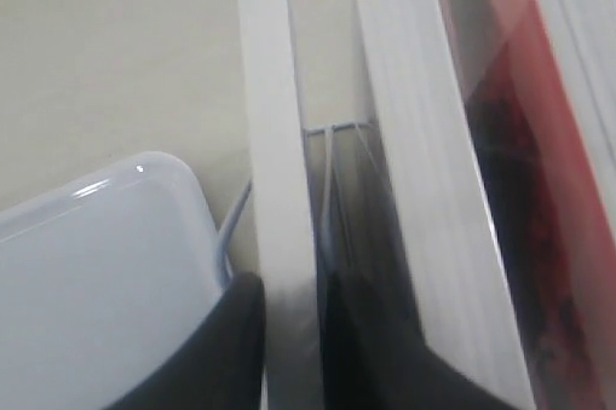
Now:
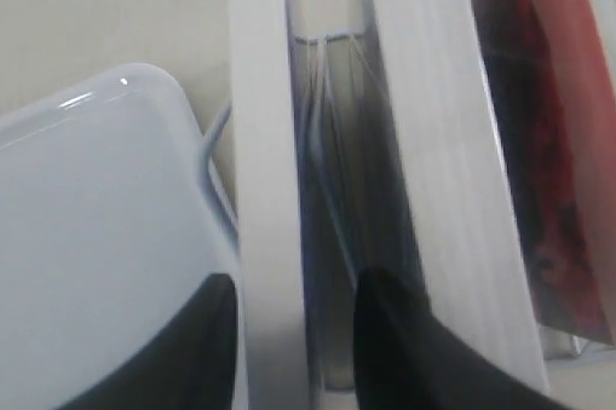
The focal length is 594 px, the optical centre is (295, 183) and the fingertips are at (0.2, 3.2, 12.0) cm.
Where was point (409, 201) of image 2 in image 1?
[412, 281]
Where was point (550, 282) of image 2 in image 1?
[553, 372]
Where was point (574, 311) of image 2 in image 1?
[578, 401]
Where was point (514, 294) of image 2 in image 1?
[512, 369]
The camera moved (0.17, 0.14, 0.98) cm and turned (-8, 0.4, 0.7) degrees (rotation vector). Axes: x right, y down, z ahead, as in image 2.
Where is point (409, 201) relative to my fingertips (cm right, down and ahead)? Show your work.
Same point in image 1: (412, 281)
Lens distortion: small
Without the rotation = (412, 281) rotated by (8, -0.4, -0.7) degrees = (407, 196)
Parallax in y = 196 - 201 = -5 px, too small to triangulate
Depth by eye: about 11.0 cm
Right of the camera = (x - centre x) * depth / focal length = (409 - 295) * 11.0 / 594 = 2.1 cm
Down from the camera = (y - centre y) * depth / focal length = (201 - 183) * 11.0 / 594 = 0.3 cm
From the fingertips = (right, down, depth) - fingertips = (2.1, 0.3, 11.0) - (0.2, 3.2, 12.0) = (1.9, -2.9, -1.0) cm
Would the fingertips close on that exact spot? no
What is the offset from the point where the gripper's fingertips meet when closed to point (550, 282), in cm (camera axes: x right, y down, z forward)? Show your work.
Same point in image 1: (553, 372)
Lens distortion: small
Without the rotation = (553, 372) rotated by (8, -0.4, -0.7) degrees = (541, 281)
Parallax in x = 541 - 550 = -9 px, too small to triangulate
Depth by eye: about 15.0 cm
Right of the camera = (x - centre x) * depth / focal length = (550 - 295) * 15.0 / 594 = 6.4 cm
Down from the camera = (y - centre y) * depth / focal length = (282 - 183) * 15.0 / 594 = 2.5 cm
From the fingertips = (right, down, depth) - fingertips = (6.4, 2.5, 15.0) - (0.2, 3.2, 12.0) = (6.2, -0.7, 3.0) cm
Would the fingertips close on that exact spot? no
